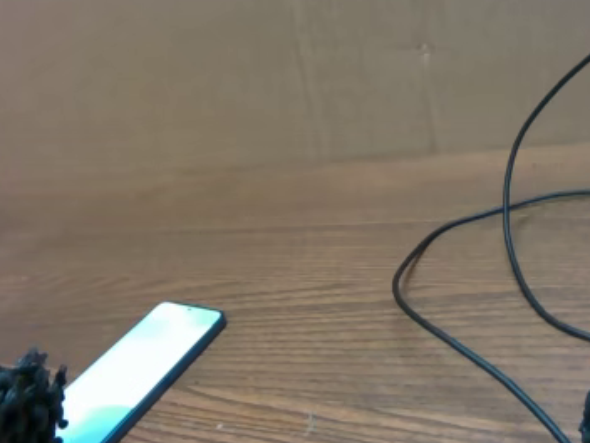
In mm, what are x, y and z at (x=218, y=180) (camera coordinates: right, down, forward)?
(-100, -55, 734)

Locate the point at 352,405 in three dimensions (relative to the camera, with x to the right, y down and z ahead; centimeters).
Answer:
(3.6, 11.3, 33.8)

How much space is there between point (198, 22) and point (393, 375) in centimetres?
51.4

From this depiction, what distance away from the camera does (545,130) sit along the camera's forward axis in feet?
1.88

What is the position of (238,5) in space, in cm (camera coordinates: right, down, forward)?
(-6.7, -26.0, 64.9)

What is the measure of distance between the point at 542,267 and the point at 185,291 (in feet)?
1.01

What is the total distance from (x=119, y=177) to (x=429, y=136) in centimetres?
48.4

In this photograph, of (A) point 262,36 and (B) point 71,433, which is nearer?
(B) point 71,433

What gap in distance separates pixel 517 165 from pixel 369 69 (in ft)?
0.66

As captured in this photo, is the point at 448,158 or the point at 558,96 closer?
the point at 558,96

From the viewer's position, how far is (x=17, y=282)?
61.9cm

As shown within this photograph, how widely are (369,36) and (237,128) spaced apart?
225 millimetres

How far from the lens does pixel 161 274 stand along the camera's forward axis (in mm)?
547

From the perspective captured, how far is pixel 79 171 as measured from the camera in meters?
0.90

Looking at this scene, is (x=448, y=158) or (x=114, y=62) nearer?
(x=448, y=158)

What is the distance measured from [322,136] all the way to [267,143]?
8.1 centimetres

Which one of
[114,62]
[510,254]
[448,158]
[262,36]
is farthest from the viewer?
[114,62]

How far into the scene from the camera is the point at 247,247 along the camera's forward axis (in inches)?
21.65

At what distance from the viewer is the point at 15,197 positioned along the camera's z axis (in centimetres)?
90.0

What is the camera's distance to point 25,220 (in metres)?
0.79

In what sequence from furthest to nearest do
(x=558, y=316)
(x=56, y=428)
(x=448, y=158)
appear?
(x=448, y=158)
(x=558, y=316)
(x=56, y=428)

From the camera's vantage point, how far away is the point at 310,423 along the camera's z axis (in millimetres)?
335

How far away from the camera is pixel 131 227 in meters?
0.67
